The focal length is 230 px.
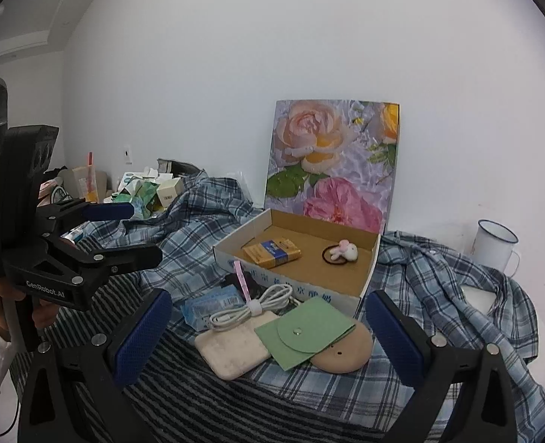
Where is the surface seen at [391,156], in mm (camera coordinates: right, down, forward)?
(243, -132, 412)

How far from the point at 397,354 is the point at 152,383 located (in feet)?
0.721

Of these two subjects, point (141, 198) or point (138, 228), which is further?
point (141, 198)

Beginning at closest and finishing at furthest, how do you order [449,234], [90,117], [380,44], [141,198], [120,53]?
[380,44] < [449,234] < [141,198] < [120,53] < [90,117]

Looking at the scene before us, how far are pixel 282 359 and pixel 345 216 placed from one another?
348 millimetres

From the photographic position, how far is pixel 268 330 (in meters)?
0.245

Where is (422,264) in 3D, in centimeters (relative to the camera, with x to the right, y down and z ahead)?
(25.0, 7.0, 32.1)

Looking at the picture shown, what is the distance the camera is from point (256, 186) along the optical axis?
2.183ft

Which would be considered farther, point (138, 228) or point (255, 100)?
point (255, 100)

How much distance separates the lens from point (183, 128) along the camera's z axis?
73.1cm

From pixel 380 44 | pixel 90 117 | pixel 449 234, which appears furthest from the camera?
pixel 90 117

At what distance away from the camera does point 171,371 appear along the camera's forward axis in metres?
0.182

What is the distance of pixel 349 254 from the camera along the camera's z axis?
14.95 inches

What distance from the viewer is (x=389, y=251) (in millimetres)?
387

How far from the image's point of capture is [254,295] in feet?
0.990

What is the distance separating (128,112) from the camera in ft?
2.876

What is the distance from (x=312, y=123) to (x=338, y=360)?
18.55 inches

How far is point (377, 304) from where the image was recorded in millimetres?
95

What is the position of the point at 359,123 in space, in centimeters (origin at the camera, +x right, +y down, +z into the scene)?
(18.6, -20.9, 43.7)

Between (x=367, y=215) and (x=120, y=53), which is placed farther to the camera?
(x=120, y=53)

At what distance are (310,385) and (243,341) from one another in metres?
0.090

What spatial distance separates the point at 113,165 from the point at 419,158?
1455 mm

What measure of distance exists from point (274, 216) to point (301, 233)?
0.070 m
